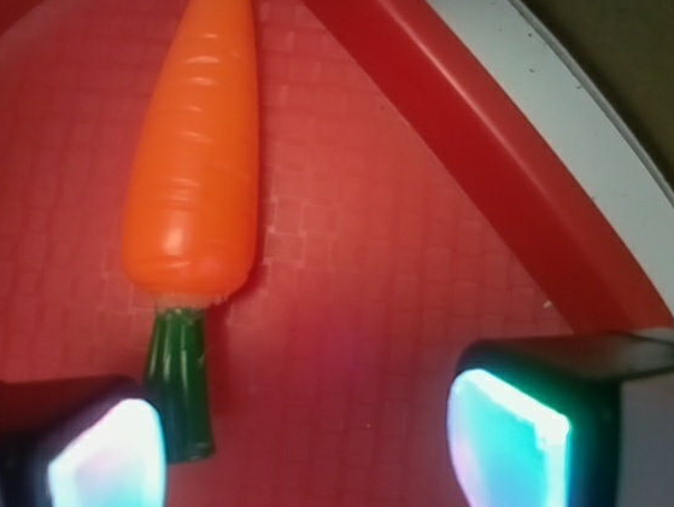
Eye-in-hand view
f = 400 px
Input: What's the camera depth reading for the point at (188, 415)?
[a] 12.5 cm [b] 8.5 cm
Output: b
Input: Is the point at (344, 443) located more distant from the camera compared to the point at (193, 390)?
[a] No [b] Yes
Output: b
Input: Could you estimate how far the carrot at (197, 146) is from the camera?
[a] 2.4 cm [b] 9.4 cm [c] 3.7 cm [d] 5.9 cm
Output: b
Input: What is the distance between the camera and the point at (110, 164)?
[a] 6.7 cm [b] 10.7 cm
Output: b
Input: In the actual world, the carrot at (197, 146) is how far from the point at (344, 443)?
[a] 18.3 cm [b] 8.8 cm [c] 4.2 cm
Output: b
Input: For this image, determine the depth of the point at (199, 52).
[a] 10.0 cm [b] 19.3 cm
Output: a
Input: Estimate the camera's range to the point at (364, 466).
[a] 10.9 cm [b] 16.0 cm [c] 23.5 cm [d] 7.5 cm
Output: a
